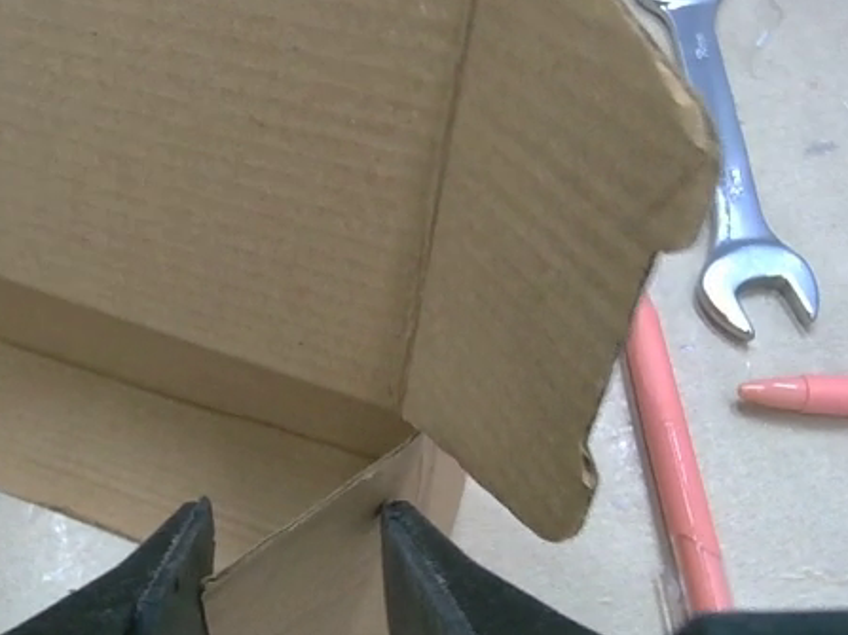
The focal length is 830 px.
> The paper box @ x=236, y=152 would end up on which side, right or left, if the picture were turned through 360°?
left
> After a horizontal flip of this photo, the gripper would be on which side of the wrench @ x=754, y=260: right or left?
right
